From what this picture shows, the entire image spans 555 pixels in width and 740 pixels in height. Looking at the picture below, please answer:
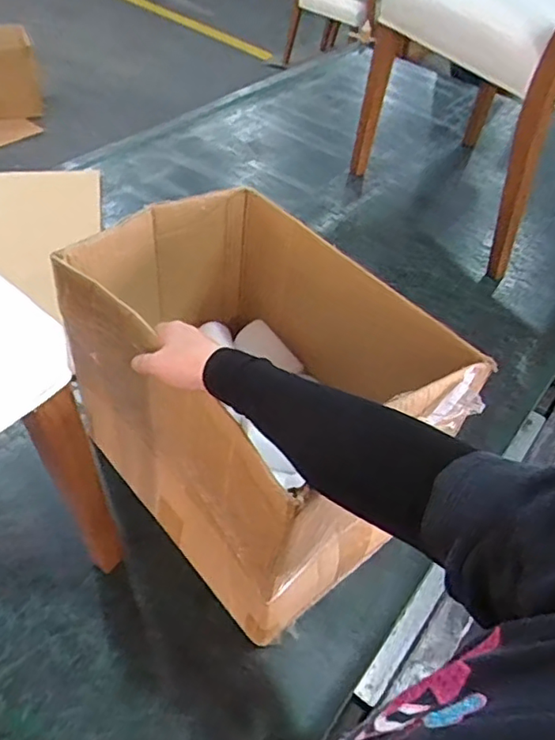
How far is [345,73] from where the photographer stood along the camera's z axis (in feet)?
6.396

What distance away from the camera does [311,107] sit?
6.098 feet

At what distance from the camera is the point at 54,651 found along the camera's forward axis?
2.392 ft

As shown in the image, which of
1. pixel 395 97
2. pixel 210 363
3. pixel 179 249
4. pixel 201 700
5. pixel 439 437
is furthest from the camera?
pixel 395 97

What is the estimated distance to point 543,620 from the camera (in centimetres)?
27.6

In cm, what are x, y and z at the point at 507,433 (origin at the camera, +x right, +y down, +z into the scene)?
(40.5, 11.2, 104.3)

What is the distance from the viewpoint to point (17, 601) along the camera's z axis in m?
0.766

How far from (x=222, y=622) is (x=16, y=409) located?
0.417m

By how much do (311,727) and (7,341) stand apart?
0.551 meters

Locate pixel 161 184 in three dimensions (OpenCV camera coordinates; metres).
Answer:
(-0.292, -0.468, 1.494)

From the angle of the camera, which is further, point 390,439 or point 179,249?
point 179,249

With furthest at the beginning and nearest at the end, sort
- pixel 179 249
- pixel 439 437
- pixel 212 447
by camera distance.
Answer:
1. pixel 179 249
2. pixel 212 447
3. pixel 439 437

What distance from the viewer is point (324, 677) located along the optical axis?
733 mm

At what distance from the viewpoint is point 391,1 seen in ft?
3.671

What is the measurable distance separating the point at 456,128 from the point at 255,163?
24.35 inches

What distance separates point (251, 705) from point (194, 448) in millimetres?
324

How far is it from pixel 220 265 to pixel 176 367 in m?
0.379

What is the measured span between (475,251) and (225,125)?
81.7cm

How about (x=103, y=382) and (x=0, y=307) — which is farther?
(x=103, y=382)

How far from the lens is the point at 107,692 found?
0.702 meters

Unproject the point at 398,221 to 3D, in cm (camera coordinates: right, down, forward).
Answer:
(29.4, -35.9, 143.6)

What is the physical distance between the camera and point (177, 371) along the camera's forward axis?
55.8 centimetres

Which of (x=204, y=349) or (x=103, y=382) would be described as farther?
(x=103, y=382)
